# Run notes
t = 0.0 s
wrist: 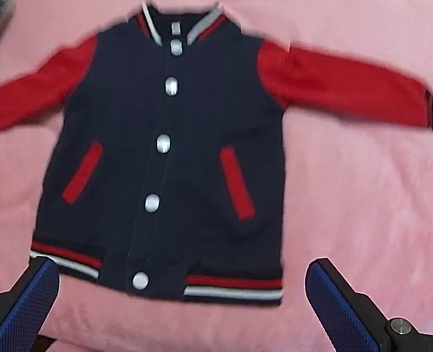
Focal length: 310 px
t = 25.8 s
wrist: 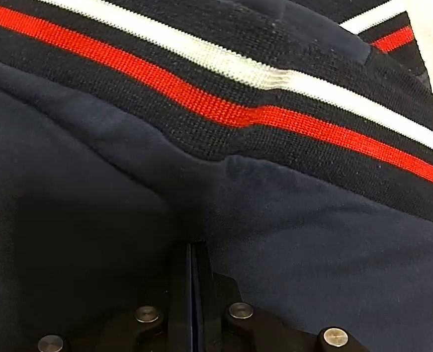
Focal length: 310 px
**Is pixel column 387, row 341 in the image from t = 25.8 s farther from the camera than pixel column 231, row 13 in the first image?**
no

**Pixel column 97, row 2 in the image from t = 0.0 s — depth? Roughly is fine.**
about 557 mm

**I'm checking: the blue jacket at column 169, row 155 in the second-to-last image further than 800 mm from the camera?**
no

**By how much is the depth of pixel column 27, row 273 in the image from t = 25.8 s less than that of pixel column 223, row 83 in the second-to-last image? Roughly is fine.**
387 mm

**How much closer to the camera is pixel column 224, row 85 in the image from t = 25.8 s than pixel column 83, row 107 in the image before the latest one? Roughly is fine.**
357 mm

